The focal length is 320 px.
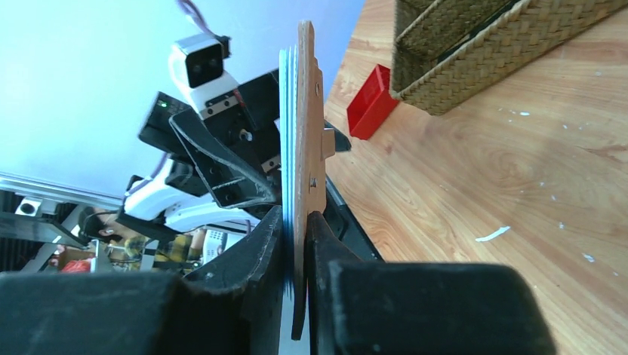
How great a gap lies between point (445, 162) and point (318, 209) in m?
0.250

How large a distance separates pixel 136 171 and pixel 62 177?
16.9cm

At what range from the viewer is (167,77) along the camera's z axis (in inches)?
28.32

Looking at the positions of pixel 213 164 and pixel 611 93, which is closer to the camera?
pixel 611 93

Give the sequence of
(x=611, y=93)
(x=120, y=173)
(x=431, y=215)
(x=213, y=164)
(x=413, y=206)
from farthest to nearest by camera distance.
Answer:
(x=120, y=173)
(x=413, y=206)
(x=431, y=215)
(x=213, y=164)
(x=611, y=93)

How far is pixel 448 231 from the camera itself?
0.320 meters

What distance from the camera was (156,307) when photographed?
35mm

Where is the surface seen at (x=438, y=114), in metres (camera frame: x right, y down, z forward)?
(0.140, -0.072, 0.367)

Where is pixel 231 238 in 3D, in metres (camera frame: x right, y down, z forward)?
(-0.236, 0.174, 0.919)

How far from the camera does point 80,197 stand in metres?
0.778

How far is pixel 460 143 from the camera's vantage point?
13.12 inches

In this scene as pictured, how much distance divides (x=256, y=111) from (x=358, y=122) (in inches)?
7.79

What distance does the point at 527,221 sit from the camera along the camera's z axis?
0.249 metres

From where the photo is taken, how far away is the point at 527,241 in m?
0.245

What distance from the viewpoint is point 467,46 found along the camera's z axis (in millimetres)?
270

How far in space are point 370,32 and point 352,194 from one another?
325mm

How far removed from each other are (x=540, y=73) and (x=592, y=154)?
0.088m

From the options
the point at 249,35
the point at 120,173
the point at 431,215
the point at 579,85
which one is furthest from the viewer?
the point at 120,173

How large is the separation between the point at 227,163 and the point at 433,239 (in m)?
0.220

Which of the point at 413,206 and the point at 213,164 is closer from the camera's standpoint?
the point at 213,164

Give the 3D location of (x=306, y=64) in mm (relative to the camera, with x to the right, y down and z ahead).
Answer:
(-3, -39, 111)

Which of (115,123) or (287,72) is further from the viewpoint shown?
(115,123)

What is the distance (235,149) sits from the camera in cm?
33.4
